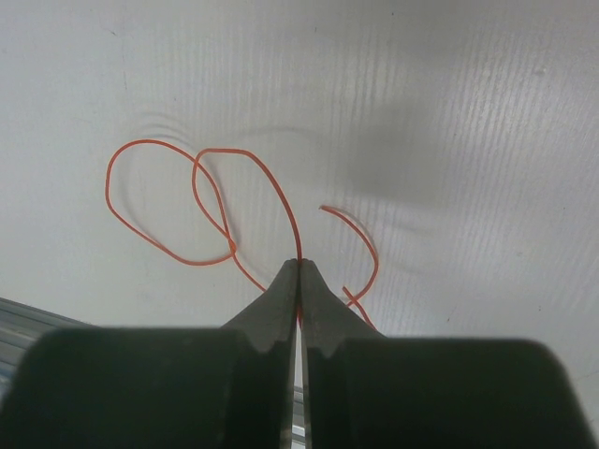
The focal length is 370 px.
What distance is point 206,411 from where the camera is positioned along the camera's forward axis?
0.096ft

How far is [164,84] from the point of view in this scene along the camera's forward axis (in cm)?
20.7

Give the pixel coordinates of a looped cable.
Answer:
[231, 245]

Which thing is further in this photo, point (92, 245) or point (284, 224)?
point (92, 245)

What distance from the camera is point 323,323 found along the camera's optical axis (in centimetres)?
8.3

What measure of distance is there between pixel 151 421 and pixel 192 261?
22.9 centimetres

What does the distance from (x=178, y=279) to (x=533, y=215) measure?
22.1 cm

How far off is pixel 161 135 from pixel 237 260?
0.090 m

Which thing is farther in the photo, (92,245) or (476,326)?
(92,245)

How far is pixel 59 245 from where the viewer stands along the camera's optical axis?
0.919 feet

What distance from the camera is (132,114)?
0.721 feet

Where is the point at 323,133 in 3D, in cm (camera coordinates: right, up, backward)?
(1.2, 5.1, -19.2)

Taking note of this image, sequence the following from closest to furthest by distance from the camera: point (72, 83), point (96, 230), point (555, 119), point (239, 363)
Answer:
point (239, 363), point (555, 119), point (72, 83), point (96, 230)

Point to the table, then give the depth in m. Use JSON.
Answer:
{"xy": [449, 112], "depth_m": 0.171}

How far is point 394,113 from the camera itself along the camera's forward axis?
17.8 cm

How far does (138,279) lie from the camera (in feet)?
0.886

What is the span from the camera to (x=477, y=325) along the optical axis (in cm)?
20.8

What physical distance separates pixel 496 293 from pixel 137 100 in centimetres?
23.3

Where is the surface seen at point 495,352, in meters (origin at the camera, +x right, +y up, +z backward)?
(0.017, -0.011, -0.032)
